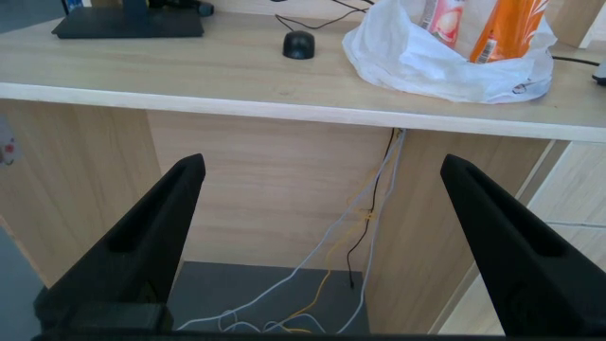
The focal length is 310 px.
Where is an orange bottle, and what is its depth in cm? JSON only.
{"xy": [512, 25], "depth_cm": 42.0}
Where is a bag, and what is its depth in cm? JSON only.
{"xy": [402, 61], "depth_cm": 32.8}
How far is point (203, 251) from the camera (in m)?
1.290
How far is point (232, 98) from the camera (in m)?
0.349
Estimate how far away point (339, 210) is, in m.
1.109
